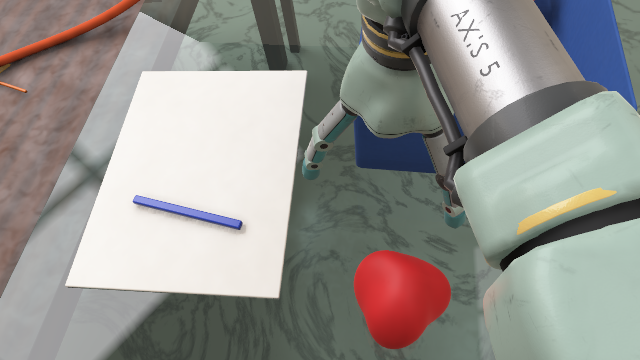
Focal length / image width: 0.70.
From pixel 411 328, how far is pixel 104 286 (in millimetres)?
358

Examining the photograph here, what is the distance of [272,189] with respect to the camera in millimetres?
575

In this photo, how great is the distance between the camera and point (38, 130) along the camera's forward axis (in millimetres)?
720

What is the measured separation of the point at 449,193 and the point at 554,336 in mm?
266

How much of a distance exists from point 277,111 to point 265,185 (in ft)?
0.391

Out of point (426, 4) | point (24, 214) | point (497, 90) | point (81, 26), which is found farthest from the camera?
point (81, 26)

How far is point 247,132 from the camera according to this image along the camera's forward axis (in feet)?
2.047

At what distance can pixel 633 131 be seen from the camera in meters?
0.130

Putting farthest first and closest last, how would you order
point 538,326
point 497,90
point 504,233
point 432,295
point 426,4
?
point 432,295 → point 426,4 → point 497,90 → point 504,233 → point 538,326

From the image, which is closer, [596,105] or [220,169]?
[596,105]

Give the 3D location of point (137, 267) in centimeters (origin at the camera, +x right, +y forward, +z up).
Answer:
(-21.8, 54.0, -10.4)

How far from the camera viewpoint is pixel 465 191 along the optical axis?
0.520 feet

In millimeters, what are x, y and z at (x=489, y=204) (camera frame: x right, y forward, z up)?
(56, 150, -8)

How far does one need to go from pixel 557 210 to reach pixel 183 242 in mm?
485

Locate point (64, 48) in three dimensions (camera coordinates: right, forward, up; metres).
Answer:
(-0.459, 0.811, 0.236)

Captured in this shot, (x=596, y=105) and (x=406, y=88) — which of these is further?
(x=406, y=88)

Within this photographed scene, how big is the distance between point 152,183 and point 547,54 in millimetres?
532

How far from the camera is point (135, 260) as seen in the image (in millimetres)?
544

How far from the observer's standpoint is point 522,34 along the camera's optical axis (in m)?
0.168

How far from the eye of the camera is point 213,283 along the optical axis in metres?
0.521

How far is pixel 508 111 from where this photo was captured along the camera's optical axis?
0.156 m

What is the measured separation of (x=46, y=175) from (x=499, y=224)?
705 mm

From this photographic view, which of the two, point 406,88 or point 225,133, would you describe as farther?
point 225,133
